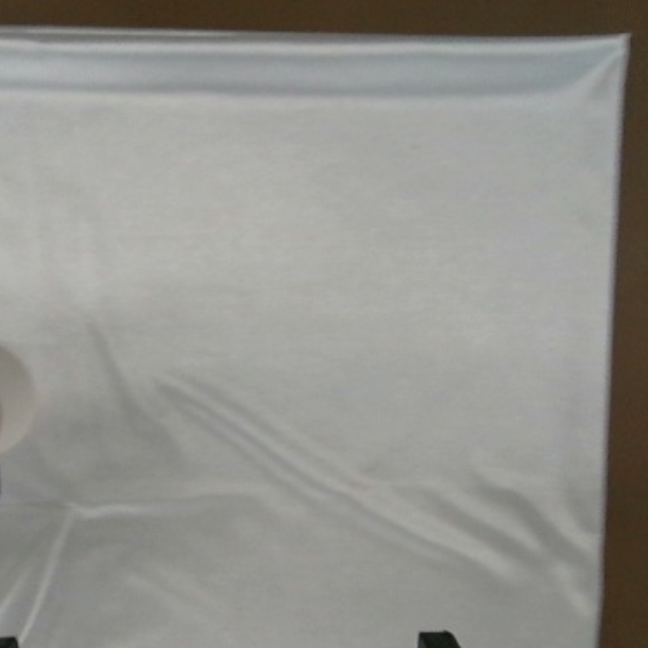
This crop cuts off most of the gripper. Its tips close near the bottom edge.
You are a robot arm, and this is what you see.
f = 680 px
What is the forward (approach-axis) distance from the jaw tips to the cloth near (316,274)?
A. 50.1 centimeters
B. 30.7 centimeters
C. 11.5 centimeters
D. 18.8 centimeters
B

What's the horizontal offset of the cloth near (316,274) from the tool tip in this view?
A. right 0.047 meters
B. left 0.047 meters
A

